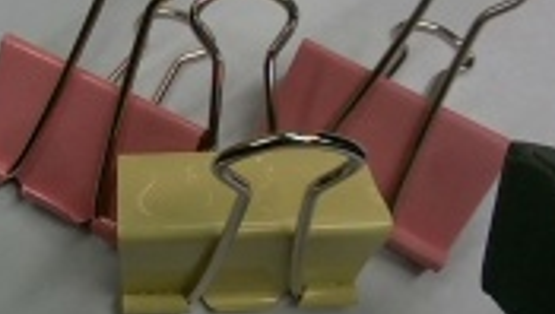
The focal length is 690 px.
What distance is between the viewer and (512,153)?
95 millimetres

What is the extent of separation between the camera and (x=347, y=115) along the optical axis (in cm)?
12.9

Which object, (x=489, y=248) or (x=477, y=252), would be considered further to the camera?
(x=477, y=252)

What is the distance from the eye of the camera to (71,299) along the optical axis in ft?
0.40

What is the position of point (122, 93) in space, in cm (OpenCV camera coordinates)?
(-2.7, -1.1, 11.8)

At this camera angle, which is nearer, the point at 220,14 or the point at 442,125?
the point at 442,125

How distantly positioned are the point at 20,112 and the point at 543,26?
12.0 cm

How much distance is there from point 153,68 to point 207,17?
18 millimetres

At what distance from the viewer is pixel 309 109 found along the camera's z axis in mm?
130

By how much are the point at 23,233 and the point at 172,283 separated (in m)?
0.03

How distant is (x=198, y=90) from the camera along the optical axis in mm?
146

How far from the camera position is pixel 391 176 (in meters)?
0.13

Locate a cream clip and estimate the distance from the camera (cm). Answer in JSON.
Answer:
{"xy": [255, 229], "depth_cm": 10.6}

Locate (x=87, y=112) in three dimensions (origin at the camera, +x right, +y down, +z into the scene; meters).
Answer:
(-0.034, -0.008, 0.120)

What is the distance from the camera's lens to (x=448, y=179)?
0.420ft

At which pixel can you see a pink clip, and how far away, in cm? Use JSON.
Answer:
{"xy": [58, 134], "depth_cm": 12.1}

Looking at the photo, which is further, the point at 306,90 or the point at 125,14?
the point at 125,14

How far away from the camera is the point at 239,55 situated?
15.2 cm

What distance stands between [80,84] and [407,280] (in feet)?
0.23
